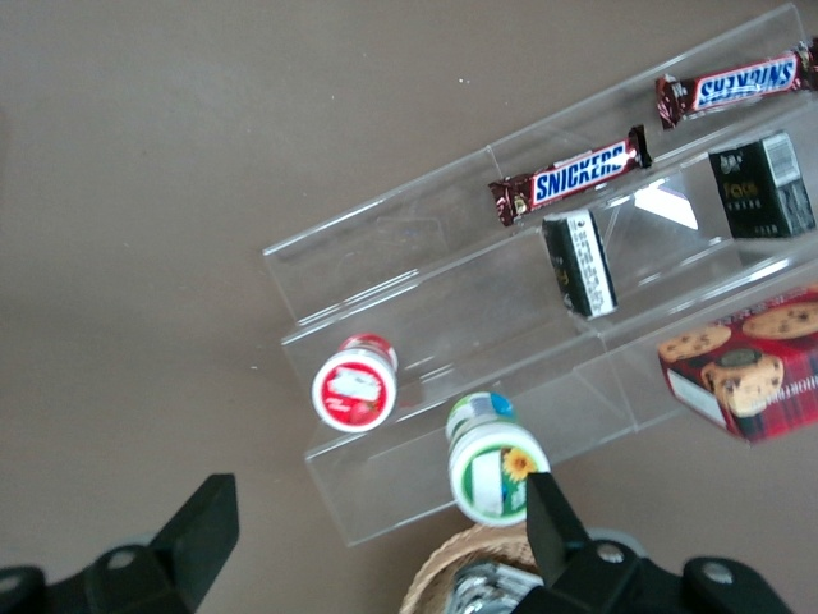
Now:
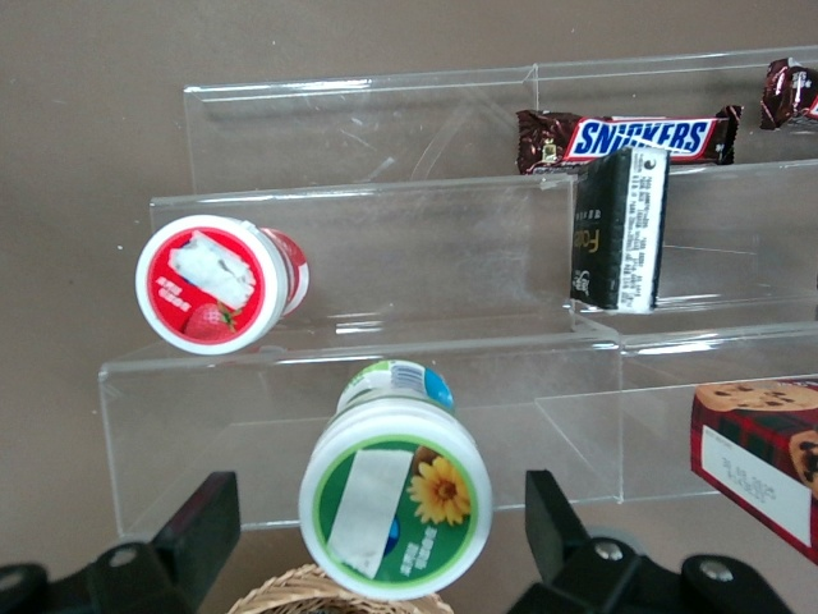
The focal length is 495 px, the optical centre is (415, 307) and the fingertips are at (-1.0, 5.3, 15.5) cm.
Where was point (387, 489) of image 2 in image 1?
[493, 472]
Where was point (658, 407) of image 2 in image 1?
[643, 360]
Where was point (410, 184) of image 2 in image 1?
[438, 271]
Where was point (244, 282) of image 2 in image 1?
[374, 384]
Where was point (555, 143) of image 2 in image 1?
[521, 197]
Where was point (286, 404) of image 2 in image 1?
[416, 440]
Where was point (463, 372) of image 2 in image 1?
[513, 384]
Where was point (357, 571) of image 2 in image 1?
[492, 514]
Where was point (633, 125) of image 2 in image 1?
[571, 167]
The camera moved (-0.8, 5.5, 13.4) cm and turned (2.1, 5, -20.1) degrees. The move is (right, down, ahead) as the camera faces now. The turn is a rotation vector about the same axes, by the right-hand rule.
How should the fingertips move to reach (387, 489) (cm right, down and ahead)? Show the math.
In image 1: (493, 472)
Lens distortion: small, but the point shifts too little to triangulate reliably
Depth by eye ≈ 13.4 cm
Right of the camera = (x - centre x) · depth / focal length = (387 - 415) · 13.4 / 495 = -0.8 cm
Down from the camera = (y - centre y) · depth / focal length = (489 - 307) · 13.4 / 495 = 4.9 cm
From the fingertips = (right, down, depth) - fingertips = (-0.8, 4.9, 13.4) - (-1.0, 5.3, 15.5) = (0.2, -0.4, -2.1) cm
Would the fingertips close on that exact spot? yes
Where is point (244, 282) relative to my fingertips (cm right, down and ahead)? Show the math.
In image 1: (374, 384)
Lens distortion: small
With the camera's turn undone = (374, 384) rotated by (-2.1, -5, 20.1) degrees = (303, 377)
Shift in y = 377 - 282 = 95 px
Pixels from centre = 377 - 307 = 70 px
Depth = (focal length · move down - pixels from centre · move ahead) / shift = (495 · 5.5 - 70 · 13.4) / 95 = (2722.5 - 938) / 95 = 1784.5 / 95 = 18.8 cm
Right of the camera = (x - centre x) · depth / focal length = (244 - 415) · 18.8 / 495 = -6.5 cm
Down from the camera = (y - centre y) · depth / focal length = (282 - 307) · 18.8 / 495 = -0.9 cm
From the fingertips = (right, down, depth) - fingertips = (-6.5, -0.9, 18.8) - (-1.0, 5.3, 15.5) = (-5.5, -6.2, 3.3) cm
Would the fingertips close on that exact spot? no
